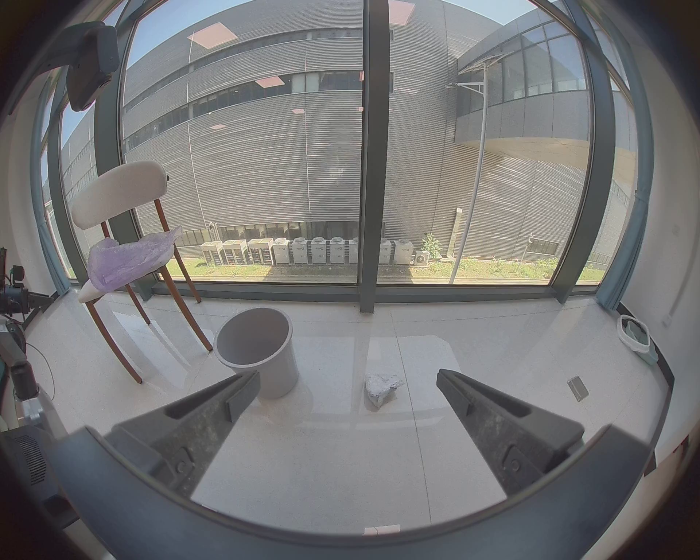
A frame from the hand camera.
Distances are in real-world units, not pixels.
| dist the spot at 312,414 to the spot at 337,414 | 8 centimeters |
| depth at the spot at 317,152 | 68 centimeters |
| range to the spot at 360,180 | 72 centimeters |
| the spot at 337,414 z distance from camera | 50 centimeters |
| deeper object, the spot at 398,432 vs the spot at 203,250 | The spot at 203,250 |
